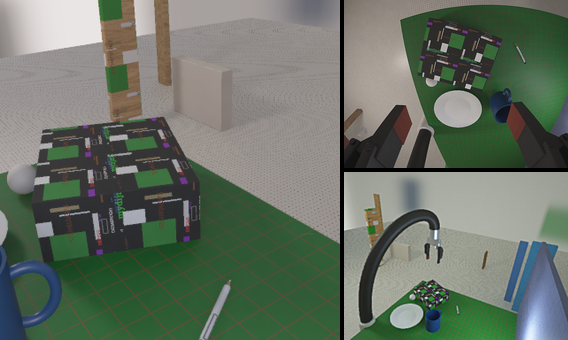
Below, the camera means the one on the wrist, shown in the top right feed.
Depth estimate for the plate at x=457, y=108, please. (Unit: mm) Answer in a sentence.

In camera coordinates, the plate at x=457, y=108 has a depth of 468 mm.

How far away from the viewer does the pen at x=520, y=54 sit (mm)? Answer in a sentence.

The estimated depth of the pen at x=520, y=54 from the camera is 352 mm.

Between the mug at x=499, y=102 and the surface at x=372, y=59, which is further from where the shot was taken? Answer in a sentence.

Measured from the camera, the farther of the surface at x=372, y=59 and the mug at x=499, y=102 is the surface at x=372, y=59.

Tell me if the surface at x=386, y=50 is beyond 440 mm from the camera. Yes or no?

yes

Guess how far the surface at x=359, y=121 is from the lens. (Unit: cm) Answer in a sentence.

The estimated depth of the surface at x=359, y=121 from the camera is 170.3 cm.

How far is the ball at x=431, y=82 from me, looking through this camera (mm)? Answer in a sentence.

The distance between the lens and the ball at x=431, y=82 is 376 mm.

